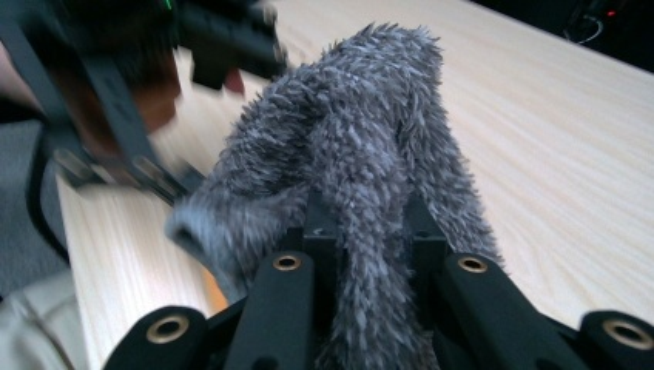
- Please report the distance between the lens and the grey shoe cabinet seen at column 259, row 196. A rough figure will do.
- Not visible.
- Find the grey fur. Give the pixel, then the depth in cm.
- column 370, row 270, 8 centimeters
